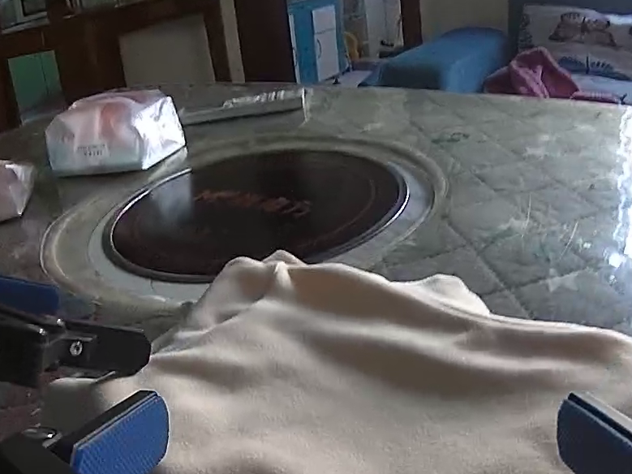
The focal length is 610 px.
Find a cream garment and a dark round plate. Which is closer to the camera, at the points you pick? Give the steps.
Cream garment: pixel (354, 416), depth ≈ 21.9 cm
Dark round plate: pixel (314, 204), depth ≈ 45.5 cm
Comparison: 21.9 < 45.5
Closer: cream garment
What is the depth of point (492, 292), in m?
0.314
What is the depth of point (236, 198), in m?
0.478
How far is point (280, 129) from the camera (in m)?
0.631
